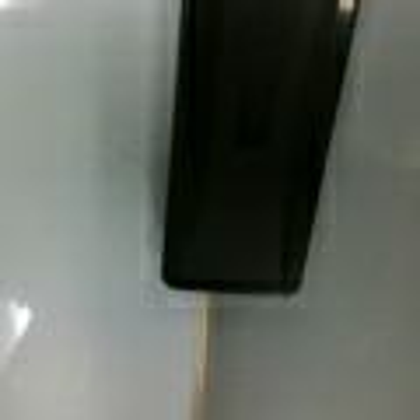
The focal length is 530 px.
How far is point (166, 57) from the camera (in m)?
0.178
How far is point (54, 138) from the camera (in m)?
0.189
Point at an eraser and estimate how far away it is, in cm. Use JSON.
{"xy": [250, 148], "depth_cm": 16.2}
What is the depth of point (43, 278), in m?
0.213
